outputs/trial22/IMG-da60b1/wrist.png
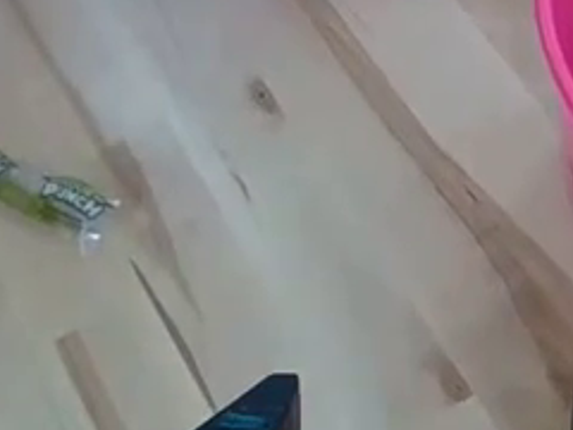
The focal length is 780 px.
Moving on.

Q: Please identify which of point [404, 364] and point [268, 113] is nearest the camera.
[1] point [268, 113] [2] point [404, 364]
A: [2]
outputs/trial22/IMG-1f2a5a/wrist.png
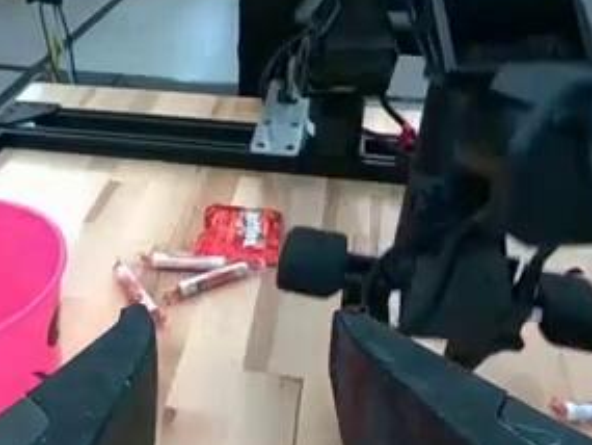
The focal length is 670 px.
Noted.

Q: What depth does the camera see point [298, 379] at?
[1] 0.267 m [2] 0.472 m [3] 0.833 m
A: [2]
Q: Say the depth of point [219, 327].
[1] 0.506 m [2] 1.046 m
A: [1]
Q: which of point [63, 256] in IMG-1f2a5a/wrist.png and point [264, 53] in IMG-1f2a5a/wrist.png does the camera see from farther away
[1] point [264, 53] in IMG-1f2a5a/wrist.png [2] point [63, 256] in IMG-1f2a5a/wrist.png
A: [1]
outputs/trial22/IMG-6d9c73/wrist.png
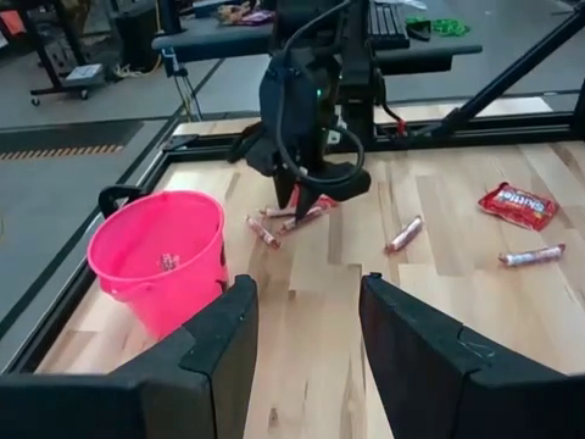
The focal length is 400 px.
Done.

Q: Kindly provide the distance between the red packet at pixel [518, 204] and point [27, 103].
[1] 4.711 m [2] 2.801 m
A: [1]
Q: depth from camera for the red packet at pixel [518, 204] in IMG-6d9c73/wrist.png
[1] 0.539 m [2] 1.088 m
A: [1]
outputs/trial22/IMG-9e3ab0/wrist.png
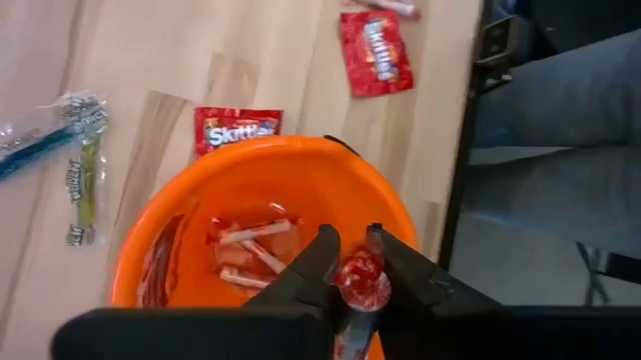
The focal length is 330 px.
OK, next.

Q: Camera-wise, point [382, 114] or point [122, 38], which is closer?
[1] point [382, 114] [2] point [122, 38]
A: [2]
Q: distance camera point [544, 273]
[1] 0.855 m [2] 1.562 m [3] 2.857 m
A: [2]
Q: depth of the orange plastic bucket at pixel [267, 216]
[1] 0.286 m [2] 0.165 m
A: [1]
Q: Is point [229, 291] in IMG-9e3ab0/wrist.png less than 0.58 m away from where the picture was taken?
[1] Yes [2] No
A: [1]
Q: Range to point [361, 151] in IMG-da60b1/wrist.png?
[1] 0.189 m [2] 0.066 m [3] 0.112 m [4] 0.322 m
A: [4]
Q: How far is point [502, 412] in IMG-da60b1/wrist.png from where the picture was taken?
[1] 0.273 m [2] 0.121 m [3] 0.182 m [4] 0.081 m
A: [1]
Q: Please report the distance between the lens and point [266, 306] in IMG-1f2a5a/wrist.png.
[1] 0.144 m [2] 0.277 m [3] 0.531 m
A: [3]
